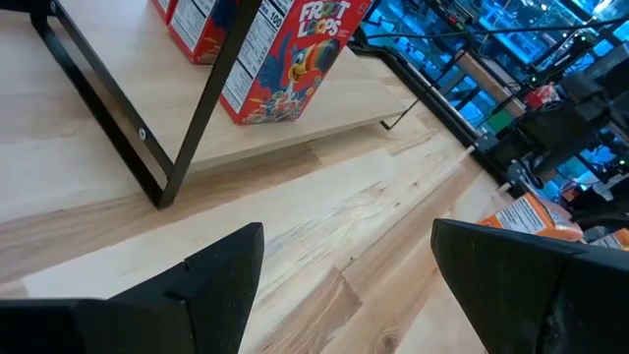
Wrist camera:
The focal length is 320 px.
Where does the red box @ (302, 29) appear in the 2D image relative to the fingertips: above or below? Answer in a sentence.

The red box @ (302, 29) appears above the fingertips in the 2D image.

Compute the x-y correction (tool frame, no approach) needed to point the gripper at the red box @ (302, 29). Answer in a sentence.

The alignment correction needed for the red box @ (302, 29) in the gripper's frame is 2.0 cm left and 7.6 cm up.

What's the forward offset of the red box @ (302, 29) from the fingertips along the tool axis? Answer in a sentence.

Moving straight along its axis, the tool tip reaches the level of the red box @ (302, 29) after 12.8 cm.

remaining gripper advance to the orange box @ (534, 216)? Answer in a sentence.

The approach depth from the fingertips to the orange box @ (534, 216) is about 19.8 cm.

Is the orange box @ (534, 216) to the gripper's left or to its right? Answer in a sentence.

In this image, the orange box @ (534, 216) sits on the gripper's right.

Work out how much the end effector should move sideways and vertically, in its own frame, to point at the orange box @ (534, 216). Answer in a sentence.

Aligning the claw with the orange box @ (534, 216) in the gripper frame takes 21.4 cm right and 9.3 cm down.

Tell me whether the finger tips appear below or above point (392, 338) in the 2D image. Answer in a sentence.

In the 2D image, the finger tips are above point (392, 338).

